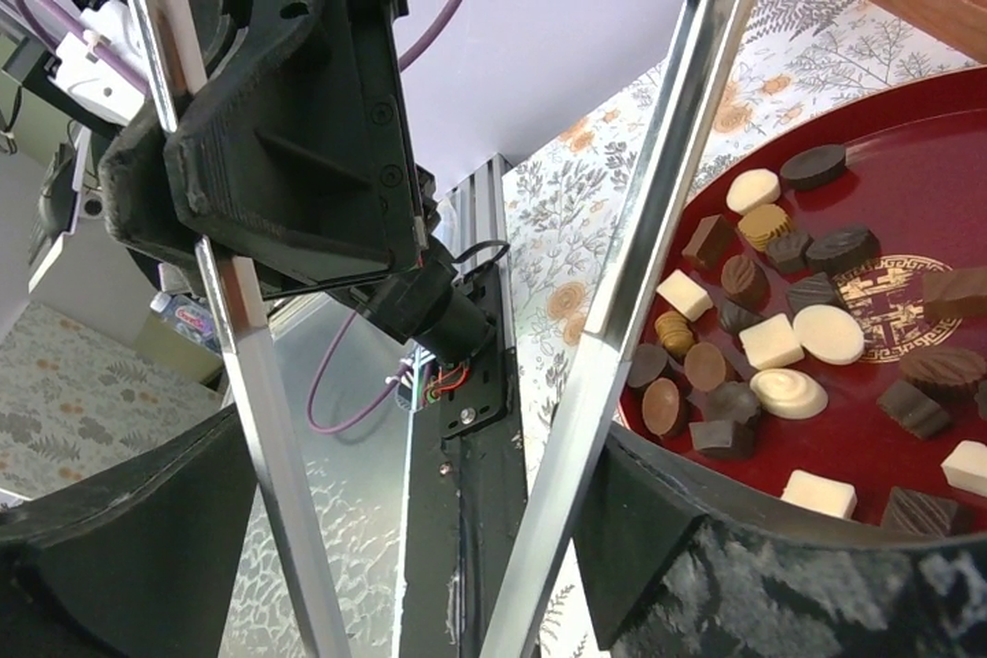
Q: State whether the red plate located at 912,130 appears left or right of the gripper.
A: right
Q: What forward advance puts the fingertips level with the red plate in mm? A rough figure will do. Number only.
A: 250
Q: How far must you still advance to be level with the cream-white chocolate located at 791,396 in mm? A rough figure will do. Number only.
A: 98
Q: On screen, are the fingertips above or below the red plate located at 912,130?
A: below
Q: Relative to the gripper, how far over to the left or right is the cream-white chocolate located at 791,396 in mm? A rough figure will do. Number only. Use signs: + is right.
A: 207
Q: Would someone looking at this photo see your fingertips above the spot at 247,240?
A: no
